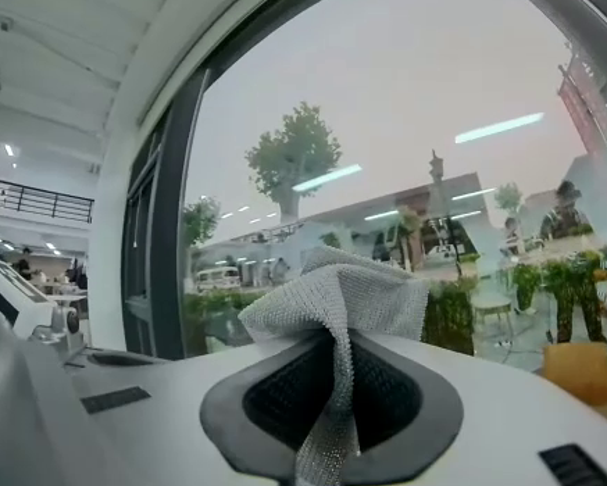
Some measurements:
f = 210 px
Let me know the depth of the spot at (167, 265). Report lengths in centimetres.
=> 85.0
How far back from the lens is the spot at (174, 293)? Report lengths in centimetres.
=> 85.2
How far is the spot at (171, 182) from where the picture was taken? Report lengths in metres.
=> 0.902
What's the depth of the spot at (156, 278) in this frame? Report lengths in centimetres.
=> 80.5
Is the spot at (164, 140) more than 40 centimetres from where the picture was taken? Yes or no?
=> yes
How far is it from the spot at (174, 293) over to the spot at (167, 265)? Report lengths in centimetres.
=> 11.9
